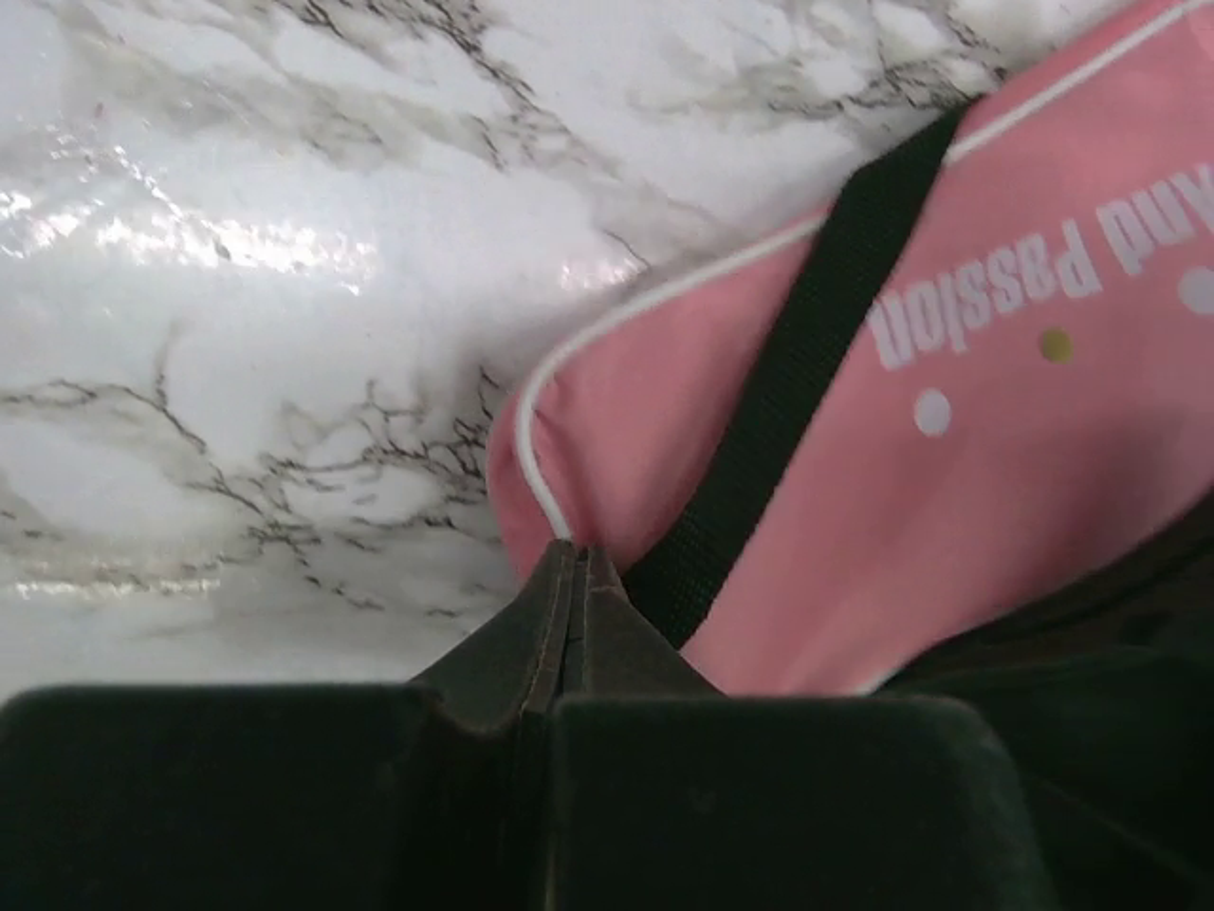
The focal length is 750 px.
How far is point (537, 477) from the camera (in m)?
0.159
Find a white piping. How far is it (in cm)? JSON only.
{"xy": [1114, 52], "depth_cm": 19.9}
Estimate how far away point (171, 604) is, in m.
0.158
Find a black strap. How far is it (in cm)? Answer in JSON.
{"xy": [676, 579], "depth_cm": 15.8}
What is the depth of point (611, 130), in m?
0.171
